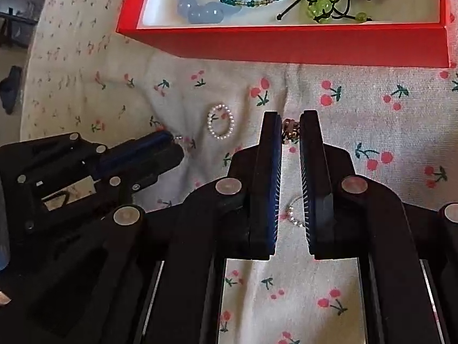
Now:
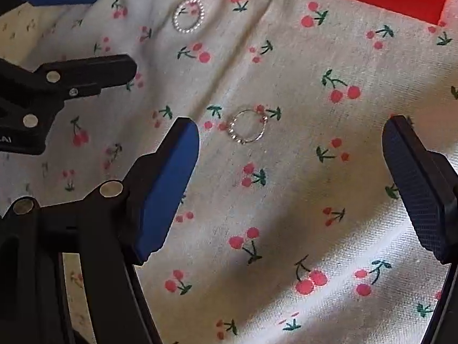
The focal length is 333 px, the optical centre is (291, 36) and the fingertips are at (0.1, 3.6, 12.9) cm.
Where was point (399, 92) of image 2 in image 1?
[427, 146]
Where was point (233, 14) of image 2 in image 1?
[259, 109]
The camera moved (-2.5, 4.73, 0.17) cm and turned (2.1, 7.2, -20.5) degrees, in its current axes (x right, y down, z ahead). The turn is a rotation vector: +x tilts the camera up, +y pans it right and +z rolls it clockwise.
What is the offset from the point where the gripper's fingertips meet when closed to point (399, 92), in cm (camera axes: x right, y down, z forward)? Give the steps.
Same point in image 1: (427, 146)
Lens distortion: too large to triangulate
Estimated depth ~ 14.1 cm
Right of the camera ~ 4.8 cm
Down from the camera ~ 2.5 cm
Offset = (right, down, depth) - fingertips = (4.8, 2.5, 14.1) - (0.1, 3.6, 12.9) = (4.7, -1.1, 1.2) cm
Between the fingers? maybe
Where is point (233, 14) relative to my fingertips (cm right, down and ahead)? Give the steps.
Same point in image 1: (259, 109)
Lens distortion: small
Without the rotation = (259, 109) rotated by (-2.1, -7.2, 20.5) degrees = (190, 100)
Disparity in y = 100 - 14 = 86 px
Pixels from centre = 100 - 36 = 64 px
Depth = (focal length * move down - pixels from centre * move ahead) / disparity = (333 * 4.73 - 64 * 0.17) / 86 = (1575.09 - 10.88) / 86 = 1564.21 / 86 = 18.2 cm
Right of the camera = (x - centre x) * depth / focal length = (233 - 291) * 18.2 / 333 = -3.2 cm
Down from the camera = (y - centre y) * depth / focal length = (14 - 36) * 18.2 / 333 = -1.2 cm
Offset = (right, down, depth) - fingertips = (-3.2, -1.2, 18.2) - (0.1, 3.6, 12.9) = (-3.3, -4.8, 5.3) cm
Between the fingers? no
